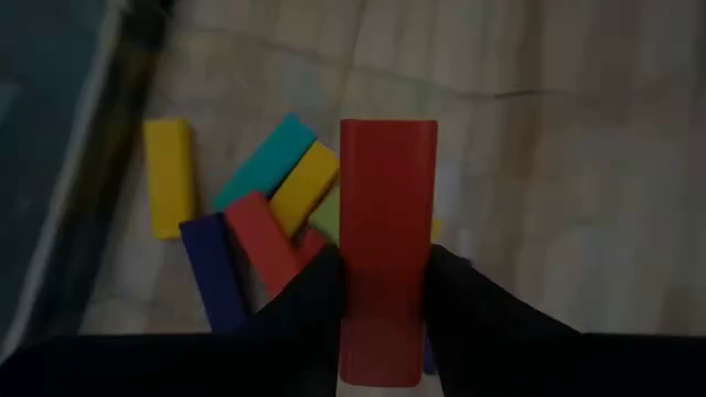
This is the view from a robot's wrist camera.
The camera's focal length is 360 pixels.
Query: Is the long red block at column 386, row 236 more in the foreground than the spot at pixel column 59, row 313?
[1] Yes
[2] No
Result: 1
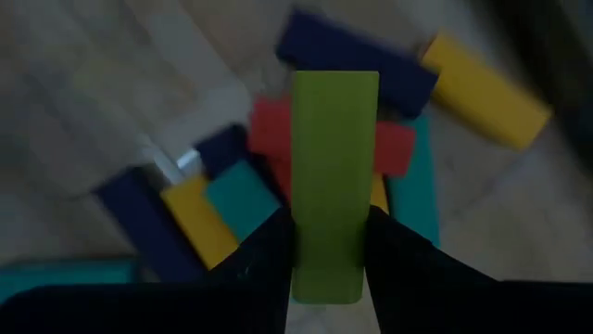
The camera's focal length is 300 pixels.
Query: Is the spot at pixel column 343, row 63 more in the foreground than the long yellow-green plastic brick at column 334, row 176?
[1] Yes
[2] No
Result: 2
